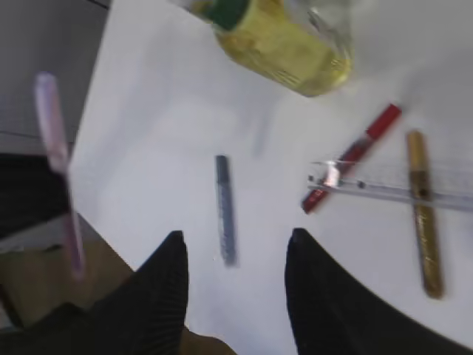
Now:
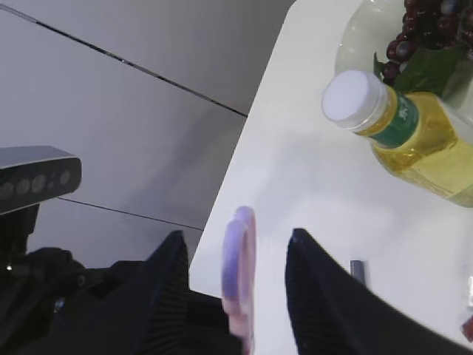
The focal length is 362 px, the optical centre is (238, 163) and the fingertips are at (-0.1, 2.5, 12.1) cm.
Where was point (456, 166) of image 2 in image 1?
[292, 50]
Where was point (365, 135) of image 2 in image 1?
[199, 14]
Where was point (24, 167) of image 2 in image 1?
out of view
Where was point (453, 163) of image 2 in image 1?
[289, 47]
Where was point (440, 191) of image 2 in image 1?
[284, 80]
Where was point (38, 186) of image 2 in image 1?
out of view
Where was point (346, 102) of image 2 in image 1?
out of view
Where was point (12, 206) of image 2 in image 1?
out of view
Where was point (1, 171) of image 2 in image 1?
out of view
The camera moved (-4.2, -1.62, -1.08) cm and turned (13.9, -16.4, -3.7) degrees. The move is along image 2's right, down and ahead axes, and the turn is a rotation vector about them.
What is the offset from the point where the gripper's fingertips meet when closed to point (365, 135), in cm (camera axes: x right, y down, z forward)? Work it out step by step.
Match in image 1: (199, 14)
Lens distortion: small
With the camera's turn undone = (199, 14) rotated by (-13.9, 16.4, 3.7) degrees = (310, 109)
Disparity in x = 310 - 365 = -55 px
Pixels from centre = 310 - 238 = 72 px
Depth = (focal length * move right - pixels from centre * move ahead) / disparity = (362 * (-4.2) - 72 * (-1.08)) / (-55) = (-1520.4 - (-77.76)) / (-55) = -1442.64 / (-55) = 26.2 cm
Right of the camera = (x - centre x) * depth / focal length = (365 - 238) * 26.2 / 362 = 9.2 cm
Down from the camera = (y - centre y) * depth / focal length = (135 - 163) * 26.2 / 362 = -2.0 cm
Offset = (right, down, depth) - fingertips = (9.2, -2.0, 26.2) - (-0.1, 2.5, 12.1) = (9.3, -4.5, 14.1) cm
Is that point where the fingertips would close? no
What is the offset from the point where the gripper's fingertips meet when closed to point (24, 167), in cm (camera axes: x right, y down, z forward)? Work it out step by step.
Match in image 1: out of view, so can't triangulate
Depth by eye ~ 17.3 cm
Right of the camera = (x - centre x) * depth / focal length = (24 - 238) * 17.3 / 362 = -10.2 cm
Down from the camera = (y - centre y) * depth / focal length = (167 - 163) * 17.3 / 362 = 0.2 cm
Offset = (right, down, depth) - fingertips = (-10.2, 0.2, 17.3) - (-0.1, 2.5, 12.1) = (-10.1, -2.3, 5.2) cm
Is that point where the fingertips would close? no
